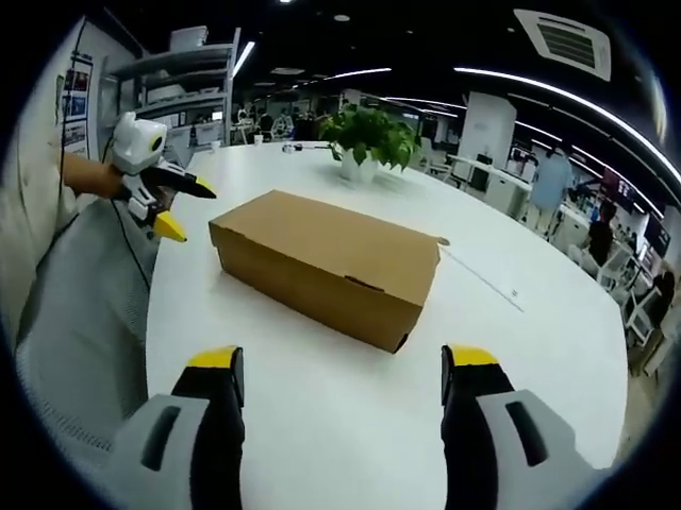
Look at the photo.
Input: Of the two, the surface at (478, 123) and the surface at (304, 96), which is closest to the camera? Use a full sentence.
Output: Of the surface at (478, 123) and the surface at (304, 96), nearest the camera position is the surface at (478, 123).
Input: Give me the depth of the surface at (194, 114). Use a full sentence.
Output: Seen from the camera, the surface at (194, 114) lies at a depth of 165.0 inches.
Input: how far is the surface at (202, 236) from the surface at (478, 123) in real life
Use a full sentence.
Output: The distance separating the surface at (478, 123) and the surface at (202, 236) is roughly 236.2 inches.
